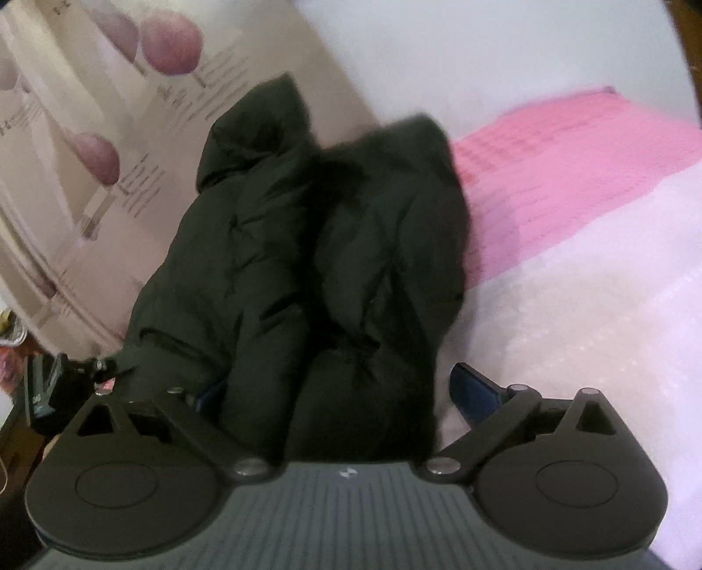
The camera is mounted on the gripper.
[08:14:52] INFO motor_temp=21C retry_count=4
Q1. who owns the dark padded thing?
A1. can't tell who owns it just from the photo.

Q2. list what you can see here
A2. dark padded fabric, pink and white cloth, printed curtain or sheet with reddish round shapes, black gripper

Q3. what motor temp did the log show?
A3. 21 c

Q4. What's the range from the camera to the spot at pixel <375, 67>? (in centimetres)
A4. 39.0 centimetres

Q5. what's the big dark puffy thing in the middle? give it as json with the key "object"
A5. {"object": "bunched-up dark padded fabric, maybe a jacket"}

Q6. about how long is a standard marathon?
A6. it's about 42.2 km, or 26.2 miles.

